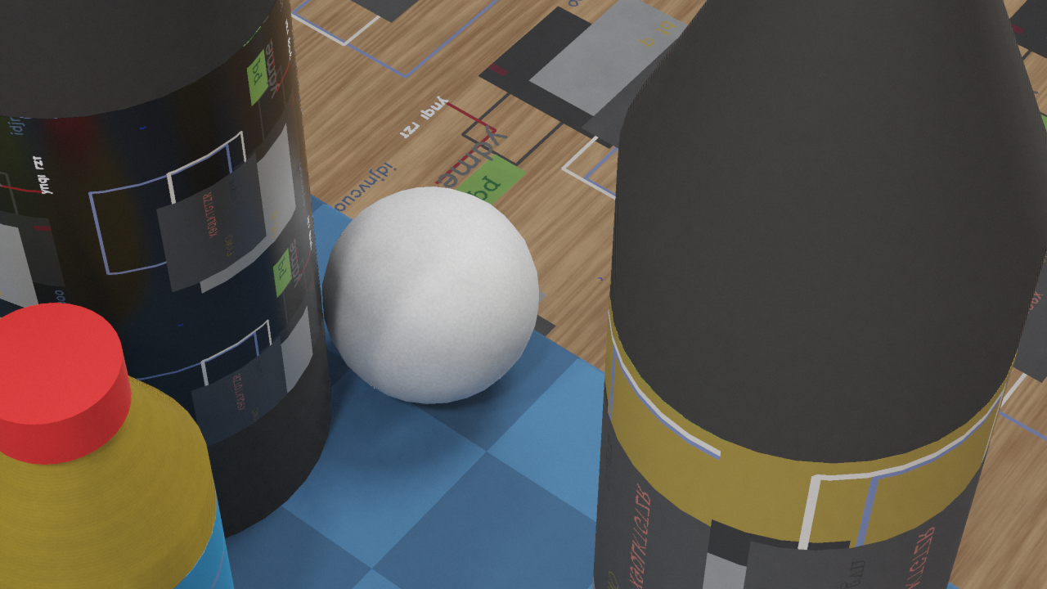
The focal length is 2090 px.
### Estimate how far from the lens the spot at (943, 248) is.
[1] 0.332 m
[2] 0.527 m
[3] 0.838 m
[1]

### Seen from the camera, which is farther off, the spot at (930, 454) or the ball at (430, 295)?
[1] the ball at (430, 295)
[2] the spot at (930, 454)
[1]

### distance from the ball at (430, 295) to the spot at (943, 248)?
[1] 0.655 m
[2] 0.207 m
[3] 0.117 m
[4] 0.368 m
[2]

